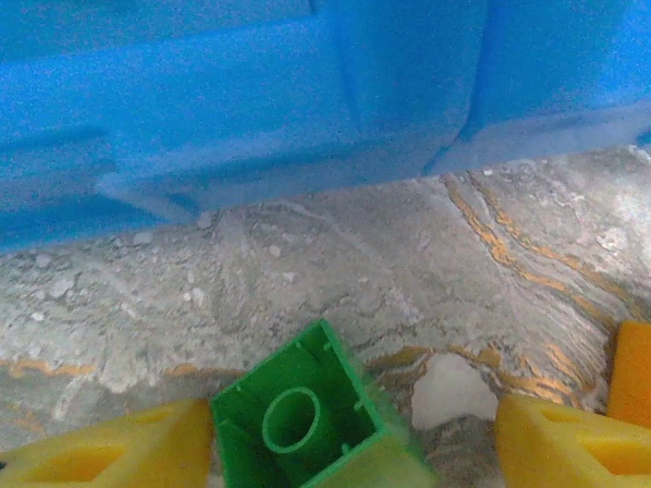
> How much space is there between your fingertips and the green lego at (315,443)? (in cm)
1.6cm
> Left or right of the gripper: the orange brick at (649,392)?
right
